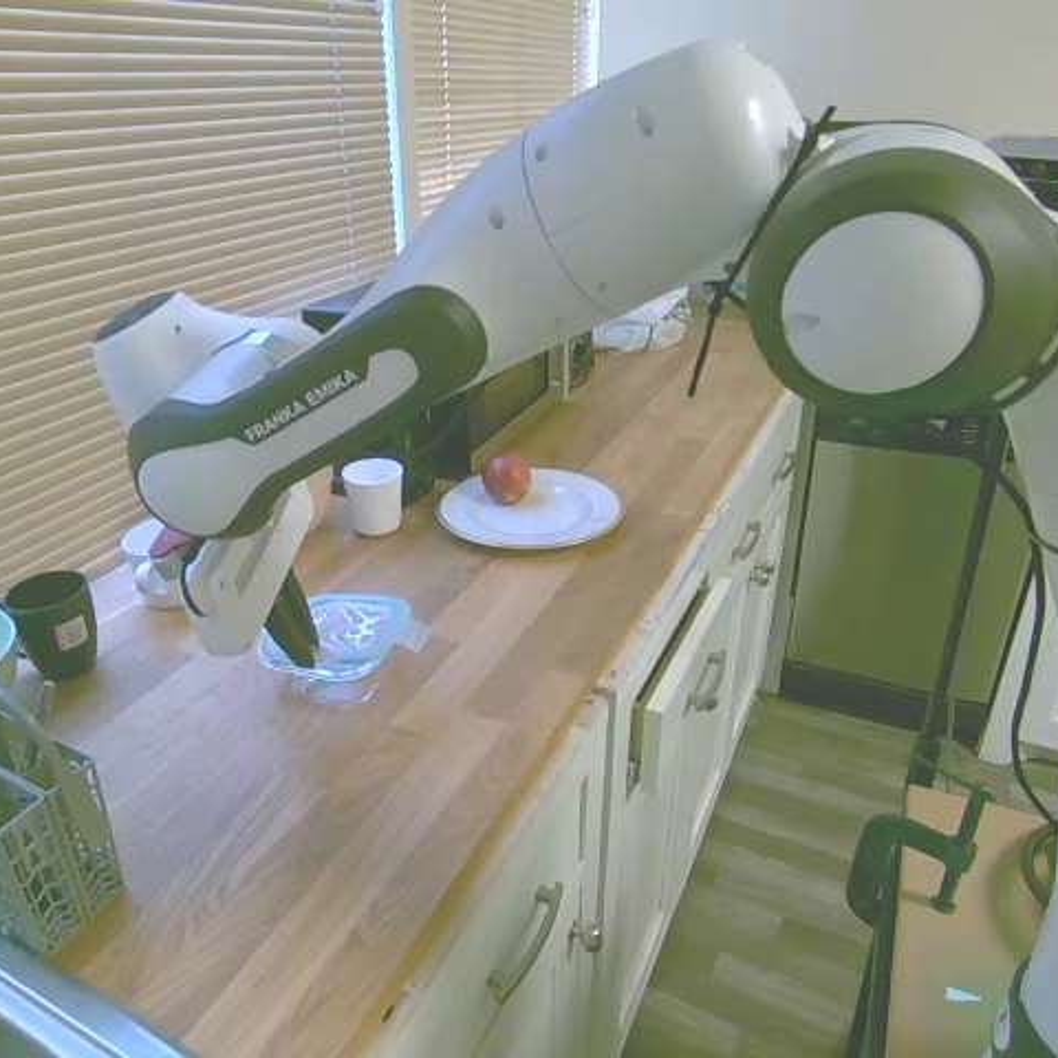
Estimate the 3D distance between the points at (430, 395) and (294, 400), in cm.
7.7
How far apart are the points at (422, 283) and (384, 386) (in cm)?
5.7
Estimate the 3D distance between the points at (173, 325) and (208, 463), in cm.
13.8
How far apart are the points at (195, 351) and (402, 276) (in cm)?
20.9
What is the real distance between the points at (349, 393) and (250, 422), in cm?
6.5
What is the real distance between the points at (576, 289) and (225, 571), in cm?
35.5
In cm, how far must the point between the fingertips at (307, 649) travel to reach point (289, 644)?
2.3
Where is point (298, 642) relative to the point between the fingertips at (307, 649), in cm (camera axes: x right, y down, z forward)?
-0.5, -0.9, -2.3
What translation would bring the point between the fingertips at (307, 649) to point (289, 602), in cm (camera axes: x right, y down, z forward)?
-1.0, -4.7, -4.5
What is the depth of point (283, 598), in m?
0.760
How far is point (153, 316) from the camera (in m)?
0.599
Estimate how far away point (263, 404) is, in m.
0.491
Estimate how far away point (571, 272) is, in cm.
43.9
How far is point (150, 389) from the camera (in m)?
0.612
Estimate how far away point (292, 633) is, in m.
0.783
